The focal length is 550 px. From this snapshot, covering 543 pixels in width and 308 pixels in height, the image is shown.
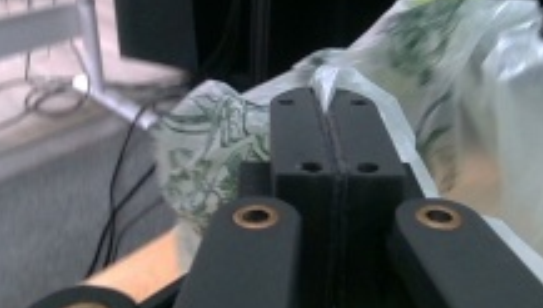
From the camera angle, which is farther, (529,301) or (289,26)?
(289,26)

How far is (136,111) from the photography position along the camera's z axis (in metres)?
2.106

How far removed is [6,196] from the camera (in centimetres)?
167.1

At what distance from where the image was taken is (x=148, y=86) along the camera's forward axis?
2.316 meters

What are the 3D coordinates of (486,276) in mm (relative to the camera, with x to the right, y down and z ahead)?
(26, 15, 64)

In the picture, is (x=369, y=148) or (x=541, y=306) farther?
(x=369, y=148)

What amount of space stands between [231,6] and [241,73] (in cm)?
24.1

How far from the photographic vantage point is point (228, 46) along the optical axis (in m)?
1.963

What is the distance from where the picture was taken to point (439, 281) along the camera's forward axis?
6.3cm

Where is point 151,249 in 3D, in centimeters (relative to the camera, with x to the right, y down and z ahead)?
(-13.0, 10.4, 59.7)

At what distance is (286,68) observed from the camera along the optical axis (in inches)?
70.85

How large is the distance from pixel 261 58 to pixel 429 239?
1.708 m

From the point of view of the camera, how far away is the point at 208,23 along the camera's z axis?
193.9 centimetres

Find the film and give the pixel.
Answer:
(424,58)

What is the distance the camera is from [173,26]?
6.629 feet

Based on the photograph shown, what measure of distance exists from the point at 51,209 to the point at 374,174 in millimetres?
1697

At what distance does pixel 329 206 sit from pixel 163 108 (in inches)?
83.00
